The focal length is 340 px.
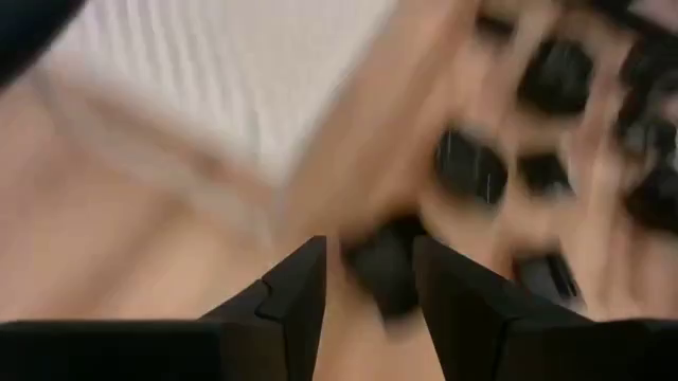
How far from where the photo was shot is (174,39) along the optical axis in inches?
13.38

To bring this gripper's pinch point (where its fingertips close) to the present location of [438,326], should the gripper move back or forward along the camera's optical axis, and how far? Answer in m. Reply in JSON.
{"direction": "back", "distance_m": 0.022}

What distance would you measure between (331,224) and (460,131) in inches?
7.32

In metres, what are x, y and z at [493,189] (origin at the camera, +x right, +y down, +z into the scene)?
(0.155, -0.004, 0.348)

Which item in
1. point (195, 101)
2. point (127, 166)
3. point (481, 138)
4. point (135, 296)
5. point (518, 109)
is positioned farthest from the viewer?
point (518, 109)

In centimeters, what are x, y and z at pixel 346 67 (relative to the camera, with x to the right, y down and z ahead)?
(0.6, -14.1, 38.1)

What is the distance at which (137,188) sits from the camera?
0.283 metres

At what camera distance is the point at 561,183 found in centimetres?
39.0

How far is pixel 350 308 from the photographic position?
11.52 inches

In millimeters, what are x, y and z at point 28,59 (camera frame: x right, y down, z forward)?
(-274, -118, 297)

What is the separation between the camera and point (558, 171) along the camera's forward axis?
39.6cm

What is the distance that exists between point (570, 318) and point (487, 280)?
0.056ft

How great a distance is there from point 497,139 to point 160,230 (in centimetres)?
36.2

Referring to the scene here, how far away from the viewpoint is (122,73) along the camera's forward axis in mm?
315

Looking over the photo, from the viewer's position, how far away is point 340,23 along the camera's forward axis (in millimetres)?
401

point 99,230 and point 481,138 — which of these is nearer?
point 99,230

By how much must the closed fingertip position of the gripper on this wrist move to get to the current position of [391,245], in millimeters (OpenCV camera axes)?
(33, 24, 185)

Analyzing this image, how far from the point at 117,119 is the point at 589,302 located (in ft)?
1.612

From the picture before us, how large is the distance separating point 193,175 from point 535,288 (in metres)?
0.340

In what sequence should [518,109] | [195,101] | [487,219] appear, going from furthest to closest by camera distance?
[518,109] > [487,219] > [195,101]

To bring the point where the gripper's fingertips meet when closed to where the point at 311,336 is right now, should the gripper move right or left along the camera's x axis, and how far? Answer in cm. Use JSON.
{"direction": "left", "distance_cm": 1.7}

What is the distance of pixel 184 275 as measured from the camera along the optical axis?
10.64 inches

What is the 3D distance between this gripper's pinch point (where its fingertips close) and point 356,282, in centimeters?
19.8

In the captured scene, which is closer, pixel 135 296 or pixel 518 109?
pixel 135 296

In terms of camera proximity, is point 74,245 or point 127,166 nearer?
point 74,245

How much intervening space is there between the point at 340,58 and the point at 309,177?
15.0 cm

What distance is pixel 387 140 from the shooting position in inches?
14.20
